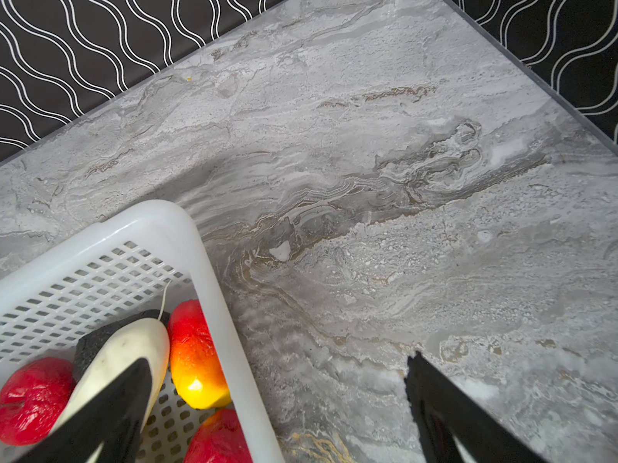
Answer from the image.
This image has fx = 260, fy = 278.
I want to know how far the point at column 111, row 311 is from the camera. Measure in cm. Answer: 21.1 cm.
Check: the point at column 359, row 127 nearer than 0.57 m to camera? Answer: Yes.
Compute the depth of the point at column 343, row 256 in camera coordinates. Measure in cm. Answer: 24.8 cm.
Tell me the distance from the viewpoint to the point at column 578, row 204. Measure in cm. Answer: 24.1 cm.
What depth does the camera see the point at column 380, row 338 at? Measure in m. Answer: 0.226 m.
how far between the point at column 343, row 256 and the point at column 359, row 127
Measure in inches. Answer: 5.3 in.
